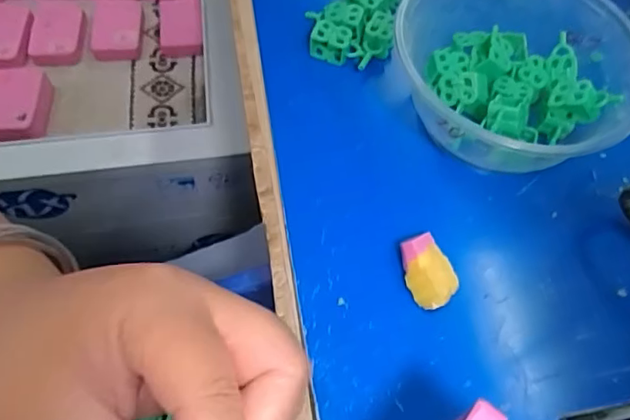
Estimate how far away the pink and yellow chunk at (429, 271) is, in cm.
26.2
